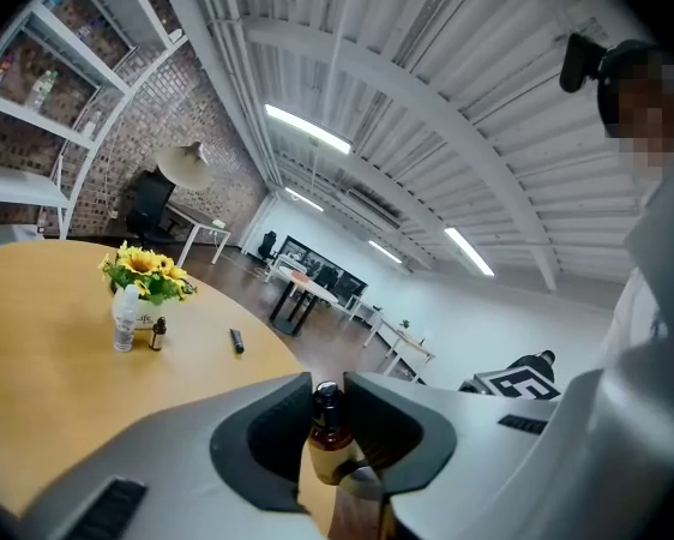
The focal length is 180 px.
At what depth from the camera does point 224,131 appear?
227.7 centimetres

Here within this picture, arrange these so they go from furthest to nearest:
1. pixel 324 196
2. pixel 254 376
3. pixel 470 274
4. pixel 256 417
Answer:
pixel 324 196 → pixel 470 274 → pixel 254 376 → pixel 256 417

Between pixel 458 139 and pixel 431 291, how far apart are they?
3938 millimetres

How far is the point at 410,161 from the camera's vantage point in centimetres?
232.0

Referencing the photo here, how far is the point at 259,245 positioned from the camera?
16.778 feet

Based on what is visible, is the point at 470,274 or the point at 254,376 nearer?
the point at 254,376

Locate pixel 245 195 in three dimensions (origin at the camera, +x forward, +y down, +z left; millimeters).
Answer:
(4296, -2022, 2405)

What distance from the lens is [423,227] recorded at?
3214mm

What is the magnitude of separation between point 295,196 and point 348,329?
4.029m

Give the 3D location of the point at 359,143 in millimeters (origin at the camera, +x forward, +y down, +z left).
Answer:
(2520, -1974, -365)

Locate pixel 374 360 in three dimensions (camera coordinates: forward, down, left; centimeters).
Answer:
(348.0, 187.1, -80.2)

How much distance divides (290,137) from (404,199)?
7.336ft

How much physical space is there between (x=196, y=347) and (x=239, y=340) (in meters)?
0.132

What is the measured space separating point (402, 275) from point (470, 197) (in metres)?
3.404

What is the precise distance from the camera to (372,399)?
0.244 feet

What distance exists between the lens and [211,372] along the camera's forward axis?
329 millimetres

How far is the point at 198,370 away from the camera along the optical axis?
12.14 inches

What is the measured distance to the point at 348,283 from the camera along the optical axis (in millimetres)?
5272

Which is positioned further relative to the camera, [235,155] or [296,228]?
[296,228]

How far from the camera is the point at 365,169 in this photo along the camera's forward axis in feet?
9.325

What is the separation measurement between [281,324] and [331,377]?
1089 mm

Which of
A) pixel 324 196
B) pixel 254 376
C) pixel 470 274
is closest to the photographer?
pixel 254 376

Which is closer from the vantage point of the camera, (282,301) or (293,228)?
(282,301)
